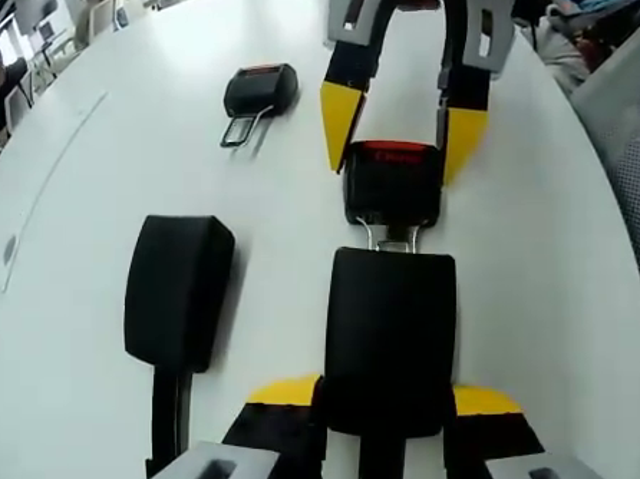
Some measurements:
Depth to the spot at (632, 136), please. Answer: 13.3cm.
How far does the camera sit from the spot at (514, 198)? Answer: Roughly 15.5cm.
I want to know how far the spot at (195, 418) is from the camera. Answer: I'd say 12.4cm.
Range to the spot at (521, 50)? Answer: Roughly 24.2cm from the viewpoint.
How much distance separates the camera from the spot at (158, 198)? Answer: Approximately 19.2cm.
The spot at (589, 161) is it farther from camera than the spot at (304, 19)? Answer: No.
